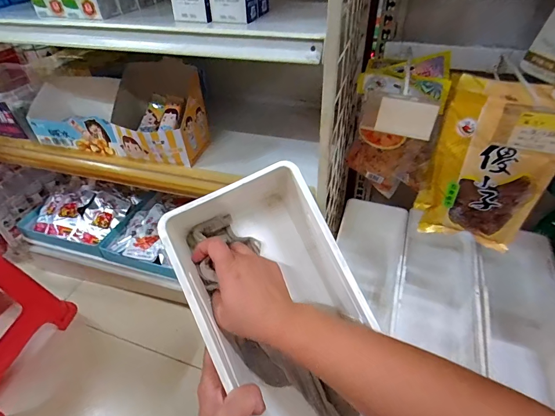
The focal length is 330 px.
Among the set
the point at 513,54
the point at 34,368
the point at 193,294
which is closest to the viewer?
the point at 193,294

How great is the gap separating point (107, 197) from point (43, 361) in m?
0.409

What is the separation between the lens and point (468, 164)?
0.501m

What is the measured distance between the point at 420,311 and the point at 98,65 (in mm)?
927

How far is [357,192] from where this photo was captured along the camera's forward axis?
0.909 m

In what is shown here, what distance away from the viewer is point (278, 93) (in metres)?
0.826

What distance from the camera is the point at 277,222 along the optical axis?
40.5 cm

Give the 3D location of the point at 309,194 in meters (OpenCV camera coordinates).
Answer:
(0.031, -0.013, 0.317)

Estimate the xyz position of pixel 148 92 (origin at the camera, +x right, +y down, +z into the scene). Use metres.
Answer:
(-0.259, -0.233, 0.658)

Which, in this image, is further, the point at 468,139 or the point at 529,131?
the point at 468,139

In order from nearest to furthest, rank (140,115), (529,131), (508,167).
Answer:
1. (529,131)
2. (508,167)
3. (140,115)

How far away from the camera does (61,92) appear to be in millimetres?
722

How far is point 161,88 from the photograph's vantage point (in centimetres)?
66.0

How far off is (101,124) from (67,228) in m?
0.387

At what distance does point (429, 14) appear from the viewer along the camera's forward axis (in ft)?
1.989

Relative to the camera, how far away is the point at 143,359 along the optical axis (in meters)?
0.765

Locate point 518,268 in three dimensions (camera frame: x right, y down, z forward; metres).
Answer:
(0.557, 0.139, 0.757)

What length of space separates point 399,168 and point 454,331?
0.339m

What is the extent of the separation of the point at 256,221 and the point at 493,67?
1.674ft

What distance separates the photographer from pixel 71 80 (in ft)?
2.360

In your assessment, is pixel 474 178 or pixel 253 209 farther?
pixel 474 178

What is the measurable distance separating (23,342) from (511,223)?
101.6 centimetres
